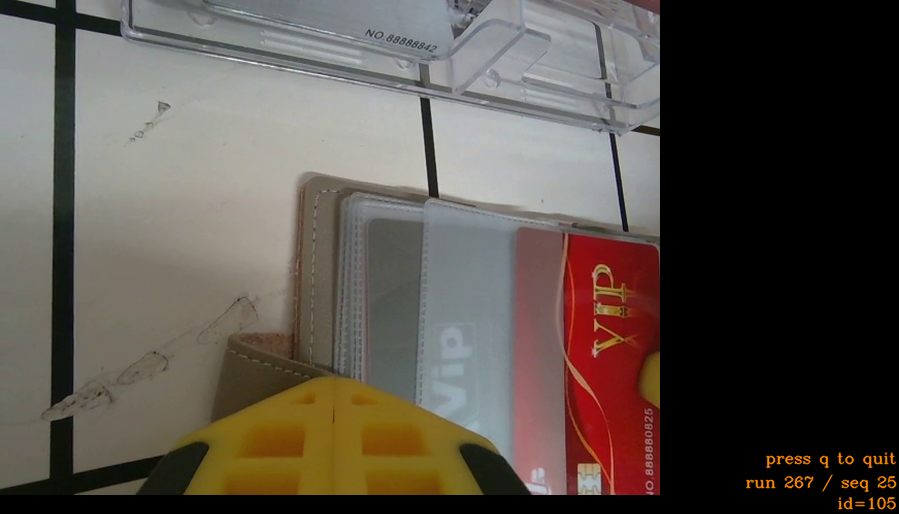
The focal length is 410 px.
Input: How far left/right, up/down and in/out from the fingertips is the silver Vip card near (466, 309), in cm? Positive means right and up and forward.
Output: [3.7, 0.7, 2.6]
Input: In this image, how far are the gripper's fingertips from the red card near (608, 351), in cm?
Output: 9.4
